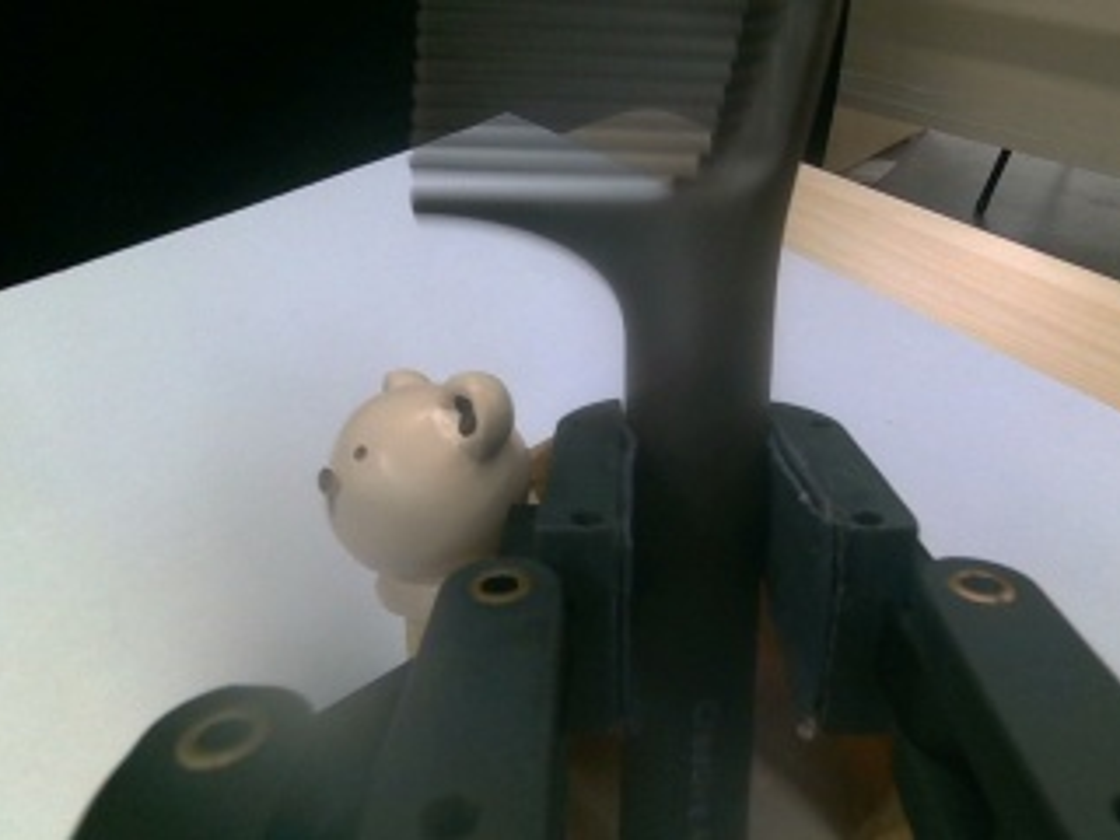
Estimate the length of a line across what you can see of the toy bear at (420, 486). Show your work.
Actual size ≈ 2.8 cm
Opposite edges: (362, 559), (503, 384)
Size in the image = √((503 − 362)² + (559 − 384)²) = 225 px
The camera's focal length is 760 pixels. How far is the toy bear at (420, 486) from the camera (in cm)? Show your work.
Distance from the camera = focal length × actual size ÷ size in the image = 760 × 2.8 ÷ 225 = 9.5 cm
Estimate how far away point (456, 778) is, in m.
0.048
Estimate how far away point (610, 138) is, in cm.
8.3
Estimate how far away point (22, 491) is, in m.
0.246
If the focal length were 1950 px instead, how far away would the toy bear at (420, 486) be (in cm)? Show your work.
Distance from the camera = focal length × actual size ÷ size in the image = 1950 × 2.8 ÷ 225 = 24.3 cm
